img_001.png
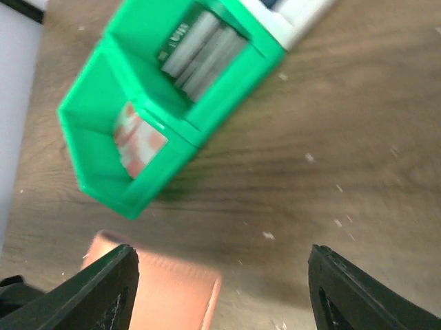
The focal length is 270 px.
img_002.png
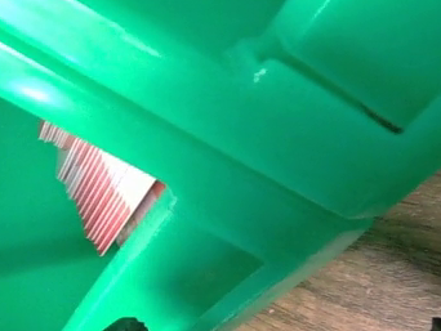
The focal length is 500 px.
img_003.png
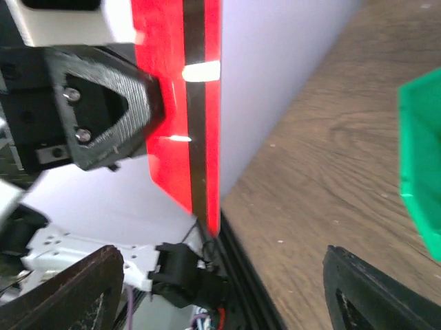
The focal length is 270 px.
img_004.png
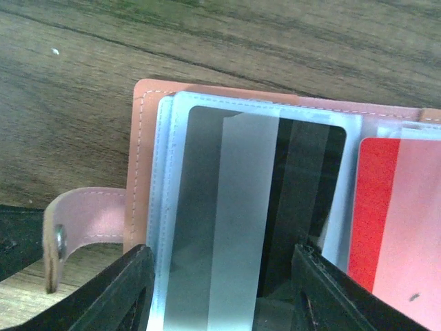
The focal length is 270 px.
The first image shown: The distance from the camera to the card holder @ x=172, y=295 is 7.1 in.
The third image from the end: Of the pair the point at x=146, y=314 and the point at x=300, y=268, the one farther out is the point at x=146, y=314.
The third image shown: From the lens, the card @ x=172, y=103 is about 3.9 in away.
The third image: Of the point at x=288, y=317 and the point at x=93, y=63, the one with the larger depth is the point at x=288, y=317.
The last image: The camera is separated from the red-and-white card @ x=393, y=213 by 3.6 in.
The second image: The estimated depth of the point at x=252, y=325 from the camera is 5.4 in.
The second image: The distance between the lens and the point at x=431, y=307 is 3.7 in.
